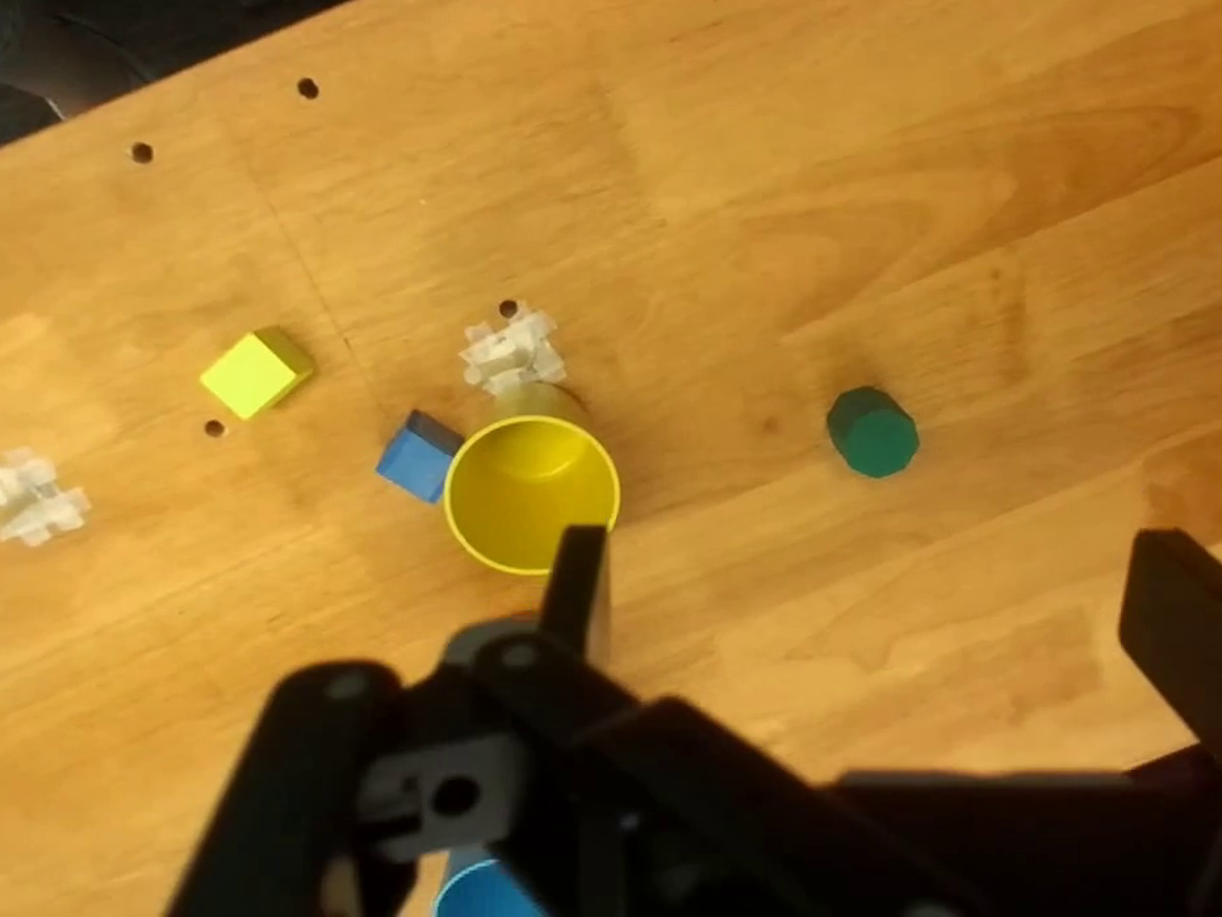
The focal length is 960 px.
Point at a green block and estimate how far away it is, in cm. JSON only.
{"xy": [874, 434], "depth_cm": 48.6}
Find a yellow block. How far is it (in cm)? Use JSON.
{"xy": [254, 373], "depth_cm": 44.9}
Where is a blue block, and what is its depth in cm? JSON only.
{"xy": [417, 459], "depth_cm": 47.4}
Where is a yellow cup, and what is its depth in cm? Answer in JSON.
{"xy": [530, 495], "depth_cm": 49.8}
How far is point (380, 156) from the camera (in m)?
0.447
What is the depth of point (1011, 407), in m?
0.535
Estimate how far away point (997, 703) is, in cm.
61.1
